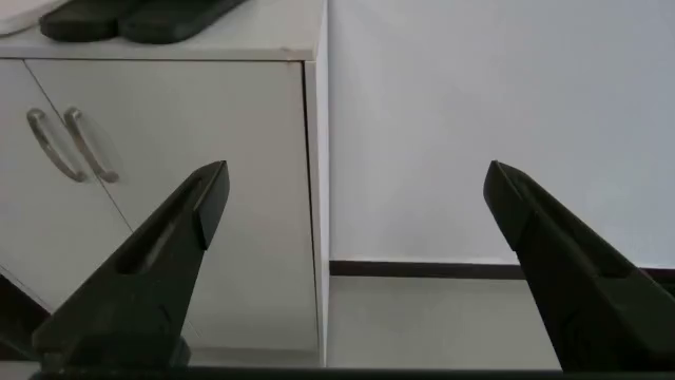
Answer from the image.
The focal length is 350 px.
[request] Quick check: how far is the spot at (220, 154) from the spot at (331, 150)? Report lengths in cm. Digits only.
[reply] 35.5
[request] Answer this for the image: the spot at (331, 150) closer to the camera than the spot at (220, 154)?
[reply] No
